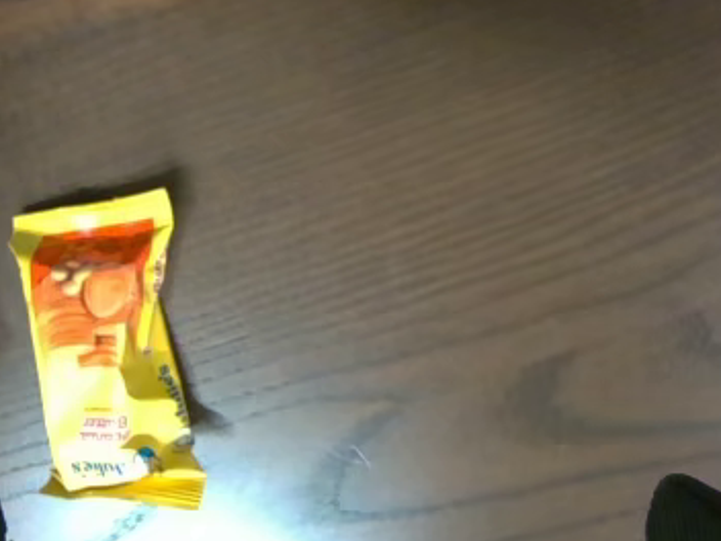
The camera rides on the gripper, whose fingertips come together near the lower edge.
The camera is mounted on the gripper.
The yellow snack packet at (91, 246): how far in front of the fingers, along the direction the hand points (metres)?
0.160 m
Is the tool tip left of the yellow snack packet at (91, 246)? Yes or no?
no
